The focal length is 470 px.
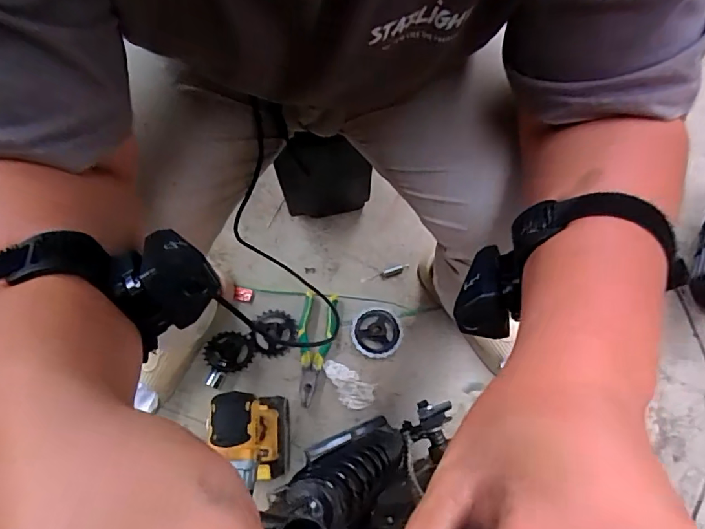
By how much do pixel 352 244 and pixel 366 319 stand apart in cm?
15.1

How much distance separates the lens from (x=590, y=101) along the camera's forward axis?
28.3cm

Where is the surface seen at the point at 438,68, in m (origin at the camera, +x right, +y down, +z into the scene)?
(0.077, -0.176, 0.426)

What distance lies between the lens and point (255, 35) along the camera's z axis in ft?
0.937

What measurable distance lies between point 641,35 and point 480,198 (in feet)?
0.521

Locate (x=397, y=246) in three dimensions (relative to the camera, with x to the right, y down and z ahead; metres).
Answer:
(0.087, -0.035, 0.912)

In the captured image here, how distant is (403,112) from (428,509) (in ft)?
1.239

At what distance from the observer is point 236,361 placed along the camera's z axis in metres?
0.815

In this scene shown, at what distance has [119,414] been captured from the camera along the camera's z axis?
0.146m

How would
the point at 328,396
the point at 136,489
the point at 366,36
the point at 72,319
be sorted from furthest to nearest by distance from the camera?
the point at 328,396 > the point at 366,36 > the point at 72,319 > the point at 136,489

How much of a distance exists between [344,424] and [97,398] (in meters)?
0.680

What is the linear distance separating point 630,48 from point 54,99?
31.7 centimetres

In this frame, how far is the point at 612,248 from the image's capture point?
24.3 centimetres

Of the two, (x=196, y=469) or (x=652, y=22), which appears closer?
(x=196, y=469)

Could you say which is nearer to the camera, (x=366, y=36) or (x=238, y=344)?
(x=366, y=36)

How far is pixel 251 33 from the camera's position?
11.20 inches

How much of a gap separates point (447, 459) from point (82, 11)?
27.3 centimetres

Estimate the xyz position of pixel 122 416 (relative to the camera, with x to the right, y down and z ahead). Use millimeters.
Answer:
(-71, 47, 146)

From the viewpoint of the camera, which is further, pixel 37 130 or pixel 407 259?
pixel 407 259

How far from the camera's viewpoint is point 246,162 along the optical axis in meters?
0.491

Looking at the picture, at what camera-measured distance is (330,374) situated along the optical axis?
81.5cm

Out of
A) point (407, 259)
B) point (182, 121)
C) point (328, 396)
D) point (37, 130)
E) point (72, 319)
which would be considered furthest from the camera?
point (407, 259)

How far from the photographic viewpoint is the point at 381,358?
32.77 inches
